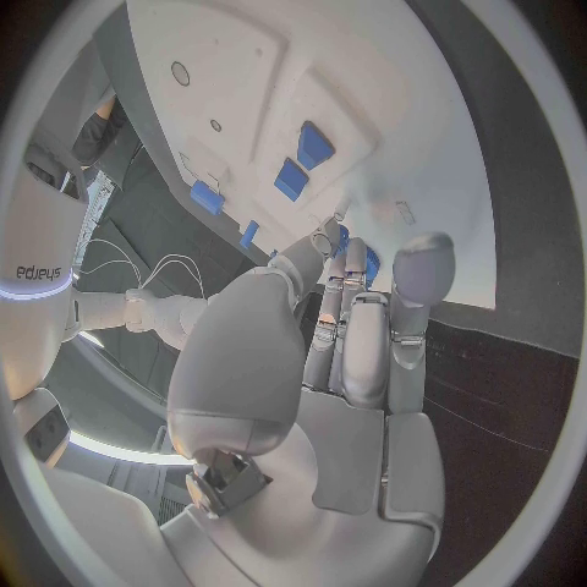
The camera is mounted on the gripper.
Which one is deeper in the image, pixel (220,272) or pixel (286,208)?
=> Between pixel (286,208) and pixel (220,272), the one lying at greater depth is pixel (220,272).
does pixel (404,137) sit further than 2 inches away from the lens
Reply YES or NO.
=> YES
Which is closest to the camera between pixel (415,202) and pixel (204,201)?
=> When pixel (415,202) and pixel (204,201) are compared by distance to the camera, the closer is pixel (415,202).
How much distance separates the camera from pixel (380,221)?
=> Relative to the camera, pixel (380,221) sits at a depth of 4.9 inches.
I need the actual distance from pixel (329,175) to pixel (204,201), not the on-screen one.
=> The distance from pixel (329,175) to pixel (204,201) is 10.0 inches.
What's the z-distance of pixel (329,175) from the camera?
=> Looking through the camera, pixel (329,175) is about 4.3 inches away.
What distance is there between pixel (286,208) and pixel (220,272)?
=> distance from pixel (286,208) to pixel (220,272) is roughly 47.1 inches
